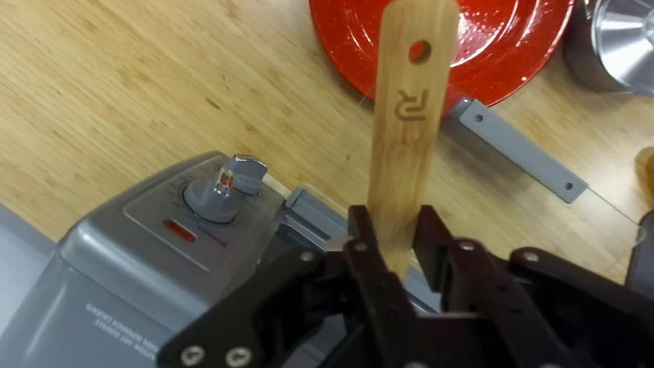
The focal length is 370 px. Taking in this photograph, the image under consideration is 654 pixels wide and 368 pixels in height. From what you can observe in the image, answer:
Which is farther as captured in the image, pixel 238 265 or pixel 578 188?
pixel 578 188

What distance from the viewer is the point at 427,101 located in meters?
0.133

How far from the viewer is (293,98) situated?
0.401 metres

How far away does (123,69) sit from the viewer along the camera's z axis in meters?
0.399

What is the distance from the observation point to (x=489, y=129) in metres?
0.328

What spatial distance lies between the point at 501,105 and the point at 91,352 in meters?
0.403

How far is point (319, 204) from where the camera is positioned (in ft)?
1.172

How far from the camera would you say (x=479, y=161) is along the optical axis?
0.406 m

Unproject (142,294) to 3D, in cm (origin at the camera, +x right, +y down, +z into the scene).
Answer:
(-8.6, 5.1, 17.5)

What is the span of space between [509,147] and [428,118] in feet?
0.757

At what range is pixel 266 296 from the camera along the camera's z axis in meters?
0.100

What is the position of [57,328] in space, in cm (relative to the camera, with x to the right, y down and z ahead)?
(-12.8, 6.8, 17.8)

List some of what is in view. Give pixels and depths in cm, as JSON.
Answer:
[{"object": "long light-brown wooden spatula", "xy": [409, 132], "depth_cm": 13.9}, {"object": "red plate", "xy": [498, 48], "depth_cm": 37.6}]

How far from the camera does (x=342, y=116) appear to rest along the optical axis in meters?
0.403

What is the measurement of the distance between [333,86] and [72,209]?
0.327m

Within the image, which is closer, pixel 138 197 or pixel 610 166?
pixel 138 197

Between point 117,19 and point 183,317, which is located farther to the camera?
point 117,19

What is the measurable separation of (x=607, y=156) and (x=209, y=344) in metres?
0.462
